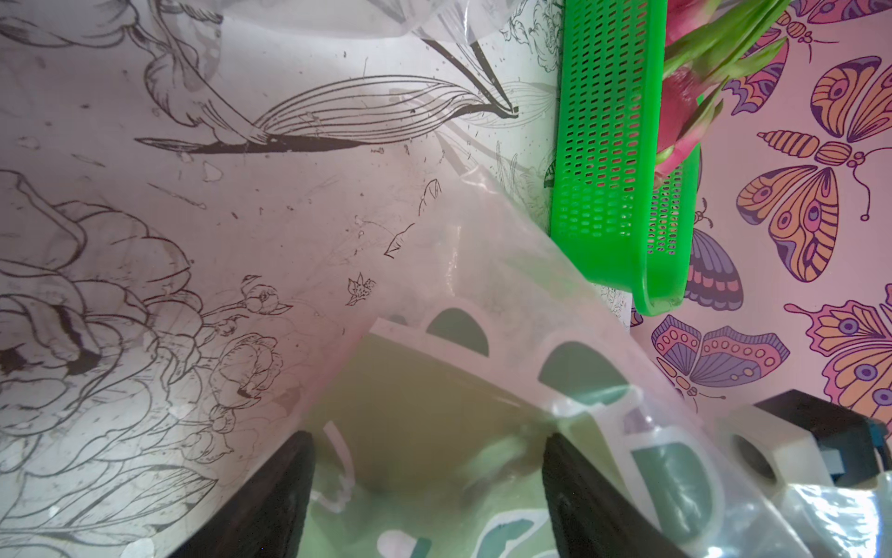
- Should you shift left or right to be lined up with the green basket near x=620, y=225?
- Right
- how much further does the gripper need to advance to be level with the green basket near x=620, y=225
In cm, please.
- 19.5cm
